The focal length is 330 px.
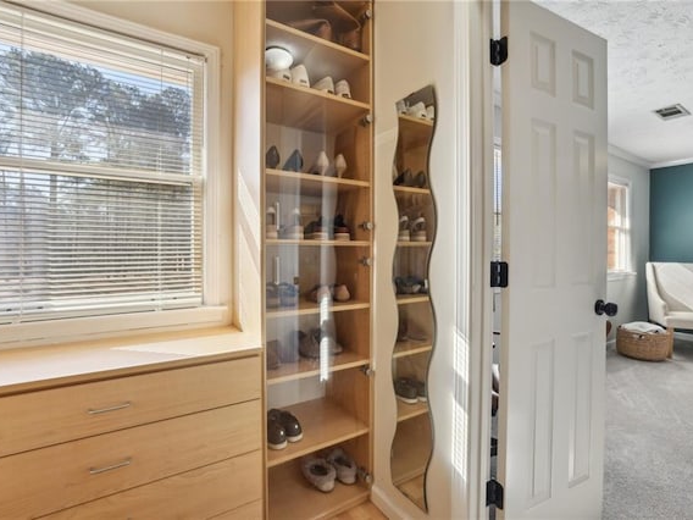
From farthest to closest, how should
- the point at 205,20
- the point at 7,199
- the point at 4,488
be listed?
the point at 205,20
the point at 7,199
the point at 4,488

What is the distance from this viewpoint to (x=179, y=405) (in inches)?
47.2

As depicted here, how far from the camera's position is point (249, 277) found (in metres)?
1.53

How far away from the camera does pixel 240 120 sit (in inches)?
64.1

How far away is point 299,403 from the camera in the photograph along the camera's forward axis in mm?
1717

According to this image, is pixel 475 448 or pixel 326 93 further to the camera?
pixel 326 93

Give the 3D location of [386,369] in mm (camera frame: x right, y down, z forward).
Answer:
(193, 527, 1588)

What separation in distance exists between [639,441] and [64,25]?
3.77 m

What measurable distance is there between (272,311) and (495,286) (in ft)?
3.15

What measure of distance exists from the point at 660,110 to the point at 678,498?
3252 millimetres

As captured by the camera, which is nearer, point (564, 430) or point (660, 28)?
point (564, 430)

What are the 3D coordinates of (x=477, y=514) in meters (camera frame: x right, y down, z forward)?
(0.48, 0.92, 1.19)

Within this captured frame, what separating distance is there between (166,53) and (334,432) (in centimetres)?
200

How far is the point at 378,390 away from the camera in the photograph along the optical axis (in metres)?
1.63

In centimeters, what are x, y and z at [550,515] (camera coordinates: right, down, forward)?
(83, 104, 132)

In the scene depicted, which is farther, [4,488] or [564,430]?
[564,430]

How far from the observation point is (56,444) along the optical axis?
1.02 m

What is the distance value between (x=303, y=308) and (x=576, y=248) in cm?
125

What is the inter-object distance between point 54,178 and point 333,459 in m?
1.86

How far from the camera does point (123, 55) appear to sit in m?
1.53

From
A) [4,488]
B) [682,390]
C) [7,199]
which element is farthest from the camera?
[682,390]

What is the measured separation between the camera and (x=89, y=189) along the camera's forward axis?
1.48 m

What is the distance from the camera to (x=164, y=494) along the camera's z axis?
1176 mm
